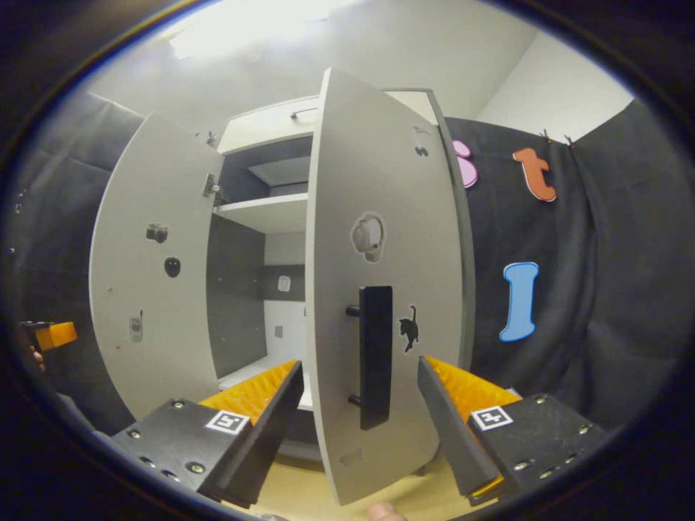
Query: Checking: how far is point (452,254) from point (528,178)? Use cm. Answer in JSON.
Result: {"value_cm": 70.7}
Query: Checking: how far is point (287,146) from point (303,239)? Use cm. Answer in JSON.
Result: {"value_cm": 31.3}
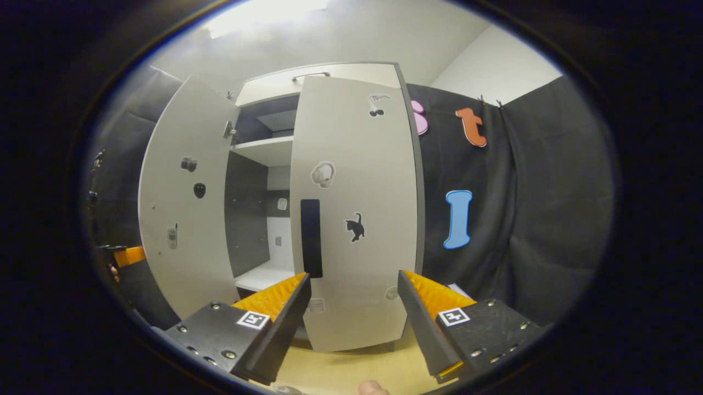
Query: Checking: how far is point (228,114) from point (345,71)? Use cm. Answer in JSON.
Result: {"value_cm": 35.8}
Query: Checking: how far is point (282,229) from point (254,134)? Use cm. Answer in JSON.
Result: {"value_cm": 42.2}
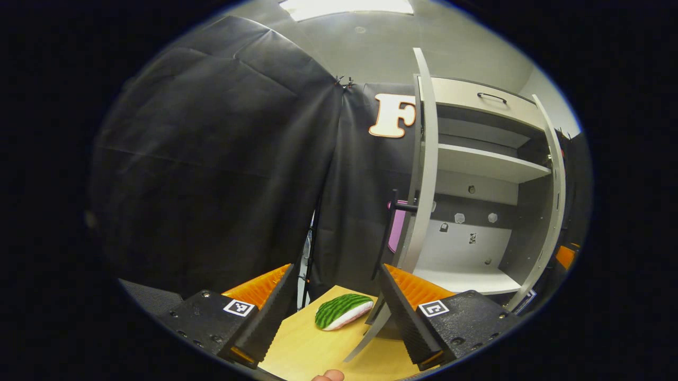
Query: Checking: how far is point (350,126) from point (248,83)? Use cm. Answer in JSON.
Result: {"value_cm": 61.5}
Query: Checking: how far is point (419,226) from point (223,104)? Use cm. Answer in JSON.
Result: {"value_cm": 50.8}
